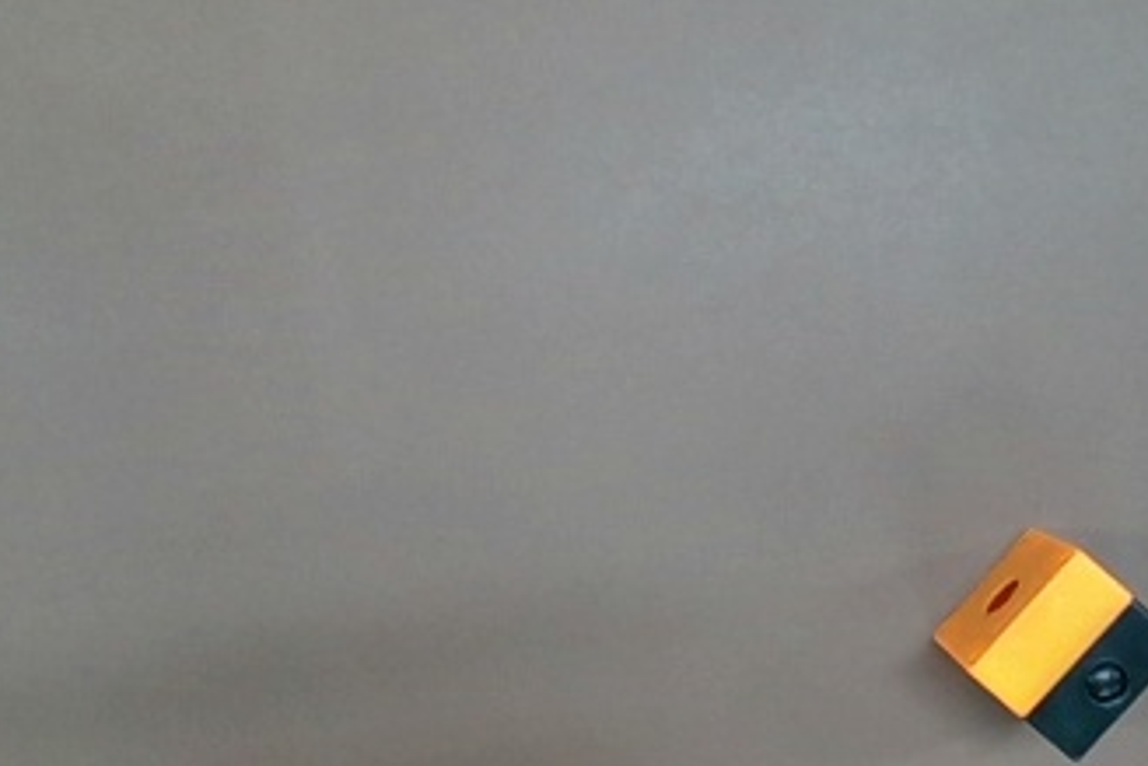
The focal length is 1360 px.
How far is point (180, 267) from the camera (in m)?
0.646
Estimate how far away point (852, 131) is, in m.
0.628
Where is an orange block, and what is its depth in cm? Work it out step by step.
Position in the image: (1044, 596)
Opposite edges: (977, 681), (1086, 558)
Apparent size = sqrt((1086 - 977)^2 + (681 - 558)^2) = 164 px
Actual size: about 7.0 cm
Depth = focal length * actual size / apparent size = 1360 * 7.0 / 164 = 58.0 cm
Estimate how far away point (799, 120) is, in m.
0.628
